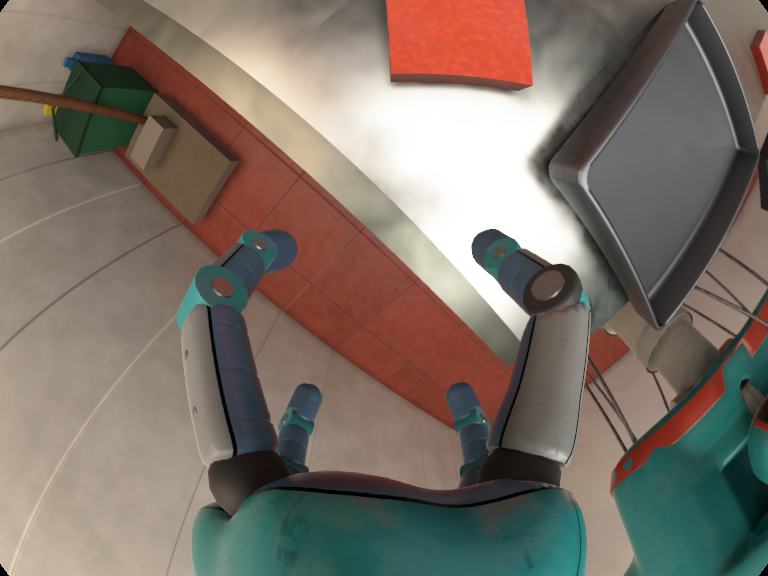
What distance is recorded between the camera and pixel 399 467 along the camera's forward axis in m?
1.04

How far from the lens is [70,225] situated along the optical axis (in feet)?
1.66

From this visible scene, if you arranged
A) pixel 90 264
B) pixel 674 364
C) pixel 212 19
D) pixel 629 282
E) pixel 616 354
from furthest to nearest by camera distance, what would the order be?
pixel 616 354
pixel 90 264
pixel 674 364
pixel 629 282
pixel 212 19

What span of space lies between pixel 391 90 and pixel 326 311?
3.670 feet

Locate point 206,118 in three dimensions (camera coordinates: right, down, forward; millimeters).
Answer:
(-678, -648, 806)

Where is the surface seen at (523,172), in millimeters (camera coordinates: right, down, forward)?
(79, -66, 140)

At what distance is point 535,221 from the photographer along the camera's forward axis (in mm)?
153

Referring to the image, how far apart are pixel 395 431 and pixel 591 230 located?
1.27 metres

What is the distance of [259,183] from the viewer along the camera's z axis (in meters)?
0.94

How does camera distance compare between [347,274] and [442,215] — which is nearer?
[442,215]

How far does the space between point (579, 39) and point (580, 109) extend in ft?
0.16

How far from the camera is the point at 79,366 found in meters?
0.38

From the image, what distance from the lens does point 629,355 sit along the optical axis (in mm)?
1337

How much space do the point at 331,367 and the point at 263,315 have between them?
1.207 feet

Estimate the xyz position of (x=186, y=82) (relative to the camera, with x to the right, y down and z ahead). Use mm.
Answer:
(-779, -810, 722)

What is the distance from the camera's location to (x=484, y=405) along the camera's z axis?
149.7 centimetres

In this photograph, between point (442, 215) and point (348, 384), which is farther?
point (348, 384)

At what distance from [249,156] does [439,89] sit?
3.302ft

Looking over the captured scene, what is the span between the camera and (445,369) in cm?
135.1

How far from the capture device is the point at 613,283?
0.17 metres

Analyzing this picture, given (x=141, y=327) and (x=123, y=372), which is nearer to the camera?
(x=123, y=372)

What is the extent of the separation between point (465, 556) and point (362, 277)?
3.626 feet

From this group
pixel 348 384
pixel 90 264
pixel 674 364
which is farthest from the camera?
pixel 348 384
